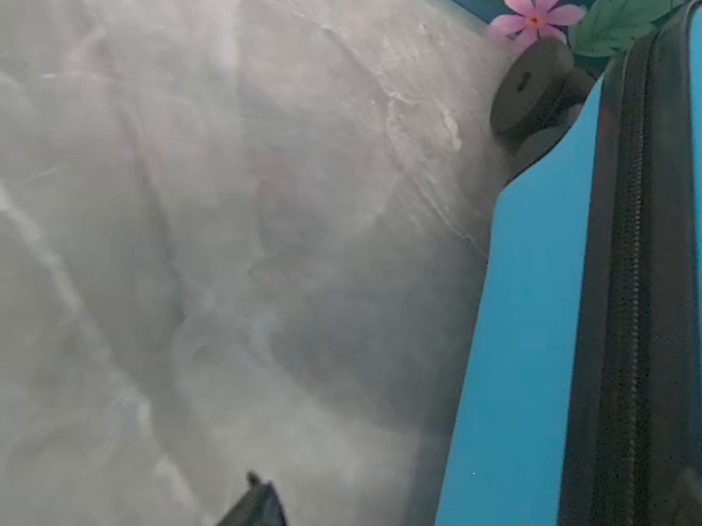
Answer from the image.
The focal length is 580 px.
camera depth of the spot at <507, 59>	36 cm
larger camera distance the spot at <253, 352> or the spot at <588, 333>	The spot at <253, 352>
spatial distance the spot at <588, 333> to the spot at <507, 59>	25 cm
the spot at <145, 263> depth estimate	22 cm
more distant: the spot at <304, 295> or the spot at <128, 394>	The spot at <304, 295>
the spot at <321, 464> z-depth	22 cm
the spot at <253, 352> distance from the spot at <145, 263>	5 cm
